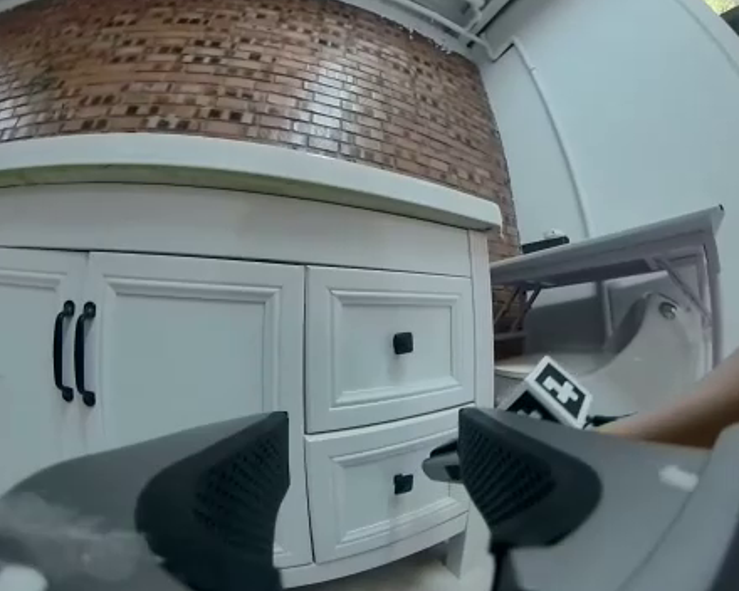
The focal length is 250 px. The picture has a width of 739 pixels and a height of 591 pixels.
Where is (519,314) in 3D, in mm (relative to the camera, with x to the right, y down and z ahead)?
(620, 86, 963)

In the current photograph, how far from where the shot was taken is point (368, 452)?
0.331 m

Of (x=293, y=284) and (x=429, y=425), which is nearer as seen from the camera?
(x=293, y=284)

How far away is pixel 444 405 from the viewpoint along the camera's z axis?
15.28 inches

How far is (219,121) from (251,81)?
228 millimetres

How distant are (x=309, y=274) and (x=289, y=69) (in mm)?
1008

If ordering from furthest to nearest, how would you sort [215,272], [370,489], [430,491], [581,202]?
[581,202], [430,491], [370,489], [215,272]

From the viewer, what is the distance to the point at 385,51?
95.4 centimetres

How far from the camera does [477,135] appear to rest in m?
1.106

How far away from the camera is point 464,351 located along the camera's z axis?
1.363 feet

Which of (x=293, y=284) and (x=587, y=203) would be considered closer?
(x=293, y=284)

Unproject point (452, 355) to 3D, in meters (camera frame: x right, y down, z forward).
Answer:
(0.138, 0.100, 0.408)

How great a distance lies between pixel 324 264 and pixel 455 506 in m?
0.472

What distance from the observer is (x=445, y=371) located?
40.3cm

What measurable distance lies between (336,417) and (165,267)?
0.290 meters

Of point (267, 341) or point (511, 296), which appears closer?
point (267, 341)

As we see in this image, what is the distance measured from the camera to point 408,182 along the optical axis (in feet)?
1.178

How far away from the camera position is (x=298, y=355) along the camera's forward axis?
1.028 feet

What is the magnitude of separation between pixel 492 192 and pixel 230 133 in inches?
44.97

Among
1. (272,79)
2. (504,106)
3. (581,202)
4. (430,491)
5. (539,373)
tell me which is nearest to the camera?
(539,373)

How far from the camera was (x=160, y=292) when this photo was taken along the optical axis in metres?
0.254

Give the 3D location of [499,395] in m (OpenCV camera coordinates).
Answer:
(0.357, 0.278, 0.636)

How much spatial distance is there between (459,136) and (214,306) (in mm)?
1266
